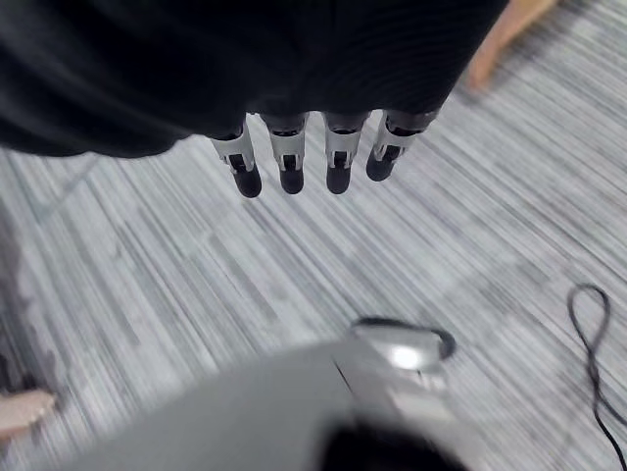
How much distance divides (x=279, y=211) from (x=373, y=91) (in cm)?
59.9

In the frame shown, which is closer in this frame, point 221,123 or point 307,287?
point 221,123

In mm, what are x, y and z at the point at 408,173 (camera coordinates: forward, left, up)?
(613, -213, 155)

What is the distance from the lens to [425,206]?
58.8 centimetres

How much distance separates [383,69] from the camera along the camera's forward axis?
6.3cm

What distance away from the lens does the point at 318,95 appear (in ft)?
0.25

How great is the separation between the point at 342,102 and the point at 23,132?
0.242 feet

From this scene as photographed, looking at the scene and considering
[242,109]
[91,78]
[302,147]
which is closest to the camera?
[91,78]

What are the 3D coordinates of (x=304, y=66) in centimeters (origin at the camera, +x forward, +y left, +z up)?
(6.2, 0.0, 3.8)

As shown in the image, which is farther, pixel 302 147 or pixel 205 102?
pixel 302 147

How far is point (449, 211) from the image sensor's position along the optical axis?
57.5 centimetres

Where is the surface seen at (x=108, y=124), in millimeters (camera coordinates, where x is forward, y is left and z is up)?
(66, 44, 28)

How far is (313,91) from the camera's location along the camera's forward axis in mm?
75

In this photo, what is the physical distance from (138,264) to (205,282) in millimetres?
203

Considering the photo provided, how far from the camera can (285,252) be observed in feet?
2.10

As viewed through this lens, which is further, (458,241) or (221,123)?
(458,241)

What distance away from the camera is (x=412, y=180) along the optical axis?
607 millimetres

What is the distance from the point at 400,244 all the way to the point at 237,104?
54.5 centimetres

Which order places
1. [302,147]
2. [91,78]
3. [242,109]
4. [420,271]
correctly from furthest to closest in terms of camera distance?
[420,271] → [302,147] → [242,109] → [91,78]

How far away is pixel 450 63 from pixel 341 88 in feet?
0.08

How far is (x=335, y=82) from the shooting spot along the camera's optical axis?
68 mm

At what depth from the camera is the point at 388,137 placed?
0.13 m
